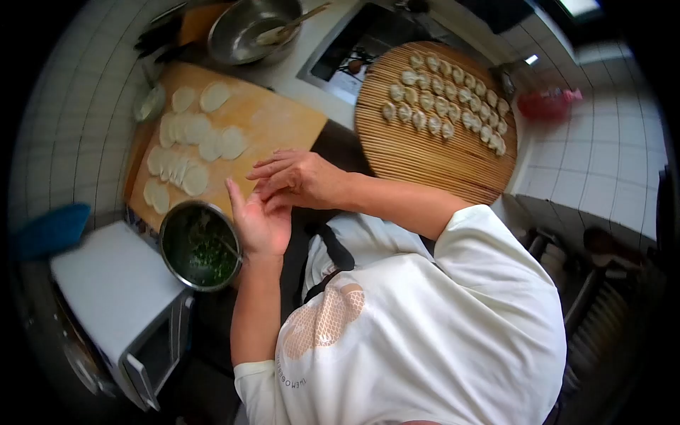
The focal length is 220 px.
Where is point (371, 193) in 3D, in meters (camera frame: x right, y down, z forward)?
(0.040, -0.034, 0.286)

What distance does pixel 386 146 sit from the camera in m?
0.501

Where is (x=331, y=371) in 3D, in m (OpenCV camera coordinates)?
(-0.010, 0.167, 0.197)

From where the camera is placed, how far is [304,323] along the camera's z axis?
0.270m

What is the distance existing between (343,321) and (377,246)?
0.201 metres

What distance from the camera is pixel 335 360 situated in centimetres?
21.0

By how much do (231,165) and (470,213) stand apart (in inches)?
18.96

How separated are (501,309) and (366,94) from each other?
1.700 ft

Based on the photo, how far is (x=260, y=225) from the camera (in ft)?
0.854

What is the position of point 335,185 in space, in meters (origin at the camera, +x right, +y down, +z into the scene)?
(-0.006, -0.044, 0.276)

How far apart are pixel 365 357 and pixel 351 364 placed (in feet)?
0.058

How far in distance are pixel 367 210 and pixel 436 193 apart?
4.15 inches

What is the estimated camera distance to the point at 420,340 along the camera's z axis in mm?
177

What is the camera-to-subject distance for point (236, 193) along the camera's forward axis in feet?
0.833

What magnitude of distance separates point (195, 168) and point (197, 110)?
0.151 m

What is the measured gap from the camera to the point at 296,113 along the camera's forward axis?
417mm

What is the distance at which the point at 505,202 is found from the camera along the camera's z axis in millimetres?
539

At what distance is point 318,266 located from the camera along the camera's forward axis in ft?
1.317
